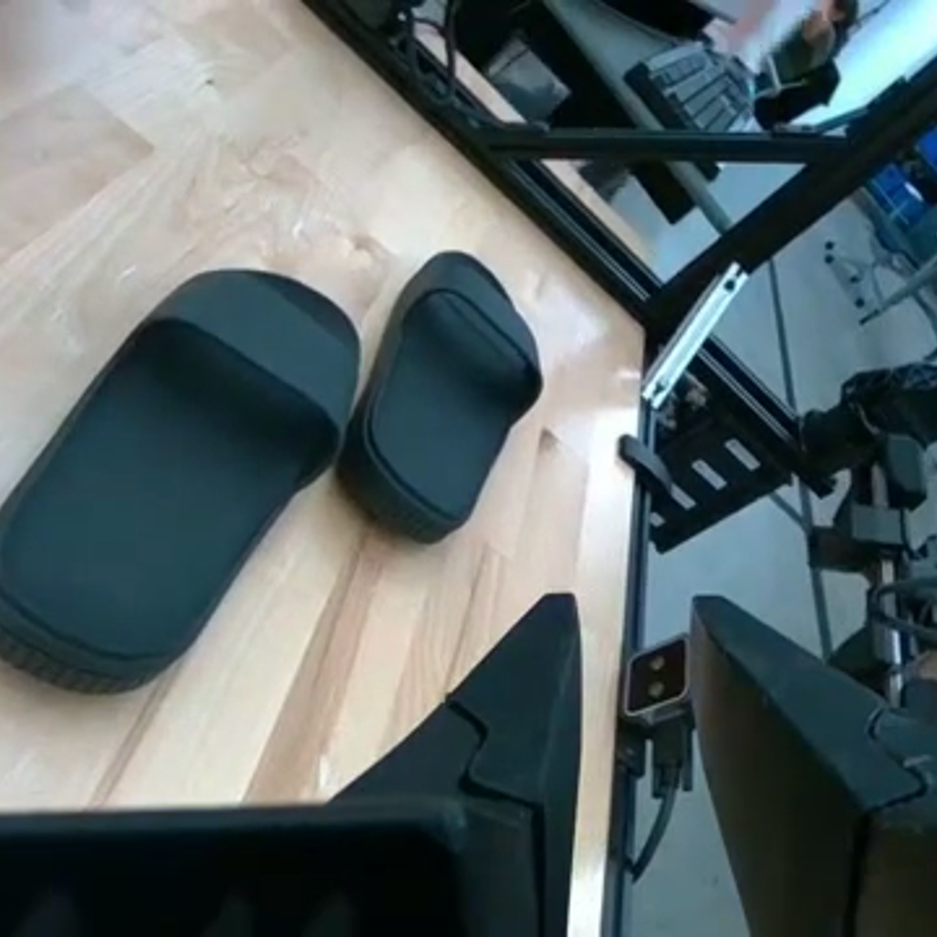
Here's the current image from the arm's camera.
Tell me the gap between the fingertips and the black slide located at column 201, row 430. (in metres) Just the number. 0.277
